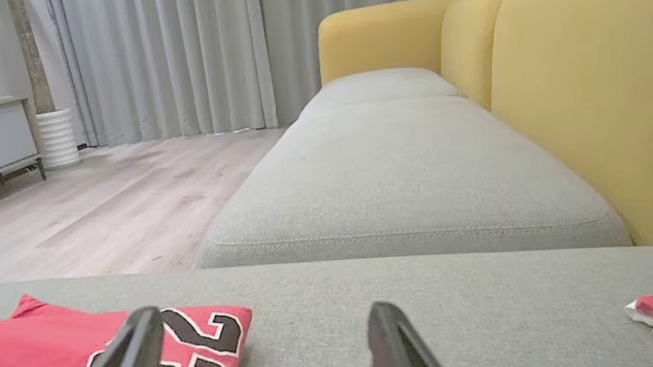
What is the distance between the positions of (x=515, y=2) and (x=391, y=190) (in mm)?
868

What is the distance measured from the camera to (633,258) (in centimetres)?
44.1

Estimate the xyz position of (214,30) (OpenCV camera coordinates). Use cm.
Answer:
(-80.2, -107.2, 376.3)

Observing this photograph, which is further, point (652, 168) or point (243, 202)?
point (243, 202)

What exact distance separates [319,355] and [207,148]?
3.159m

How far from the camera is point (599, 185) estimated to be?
30.03 inches

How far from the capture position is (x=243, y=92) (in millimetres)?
3835

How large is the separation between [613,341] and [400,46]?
2646 millimetres

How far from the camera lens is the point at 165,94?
3.918 meters

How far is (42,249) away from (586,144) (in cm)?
170.0

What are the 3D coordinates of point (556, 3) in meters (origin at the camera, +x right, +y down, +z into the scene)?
(0.410, -0.317, 1.040)

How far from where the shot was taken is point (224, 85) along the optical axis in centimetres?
384.2

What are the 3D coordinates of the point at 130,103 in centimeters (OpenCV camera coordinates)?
(-152.8, -62.9, 395.7)

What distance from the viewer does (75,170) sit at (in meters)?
3.187

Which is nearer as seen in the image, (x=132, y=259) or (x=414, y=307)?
(x=414, y=307)

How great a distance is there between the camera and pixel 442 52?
8.961 ft

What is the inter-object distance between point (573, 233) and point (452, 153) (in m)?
0.284

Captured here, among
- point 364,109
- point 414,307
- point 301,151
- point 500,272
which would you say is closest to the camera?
point 414,307

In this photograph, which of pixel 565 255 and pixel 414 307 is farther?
pixel 565 255

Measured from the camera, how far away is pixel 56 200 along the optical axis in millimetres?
2406

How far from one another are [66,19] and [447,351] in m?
4.298

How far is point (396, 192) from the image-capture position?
2.318 ft

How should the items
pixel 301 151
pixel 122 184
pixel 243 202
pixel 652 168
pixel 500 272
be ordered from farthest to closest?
pixel 122 184 → pixel 301 151 → pixel 243 202 → pixel 652 168 → pixel 500 272
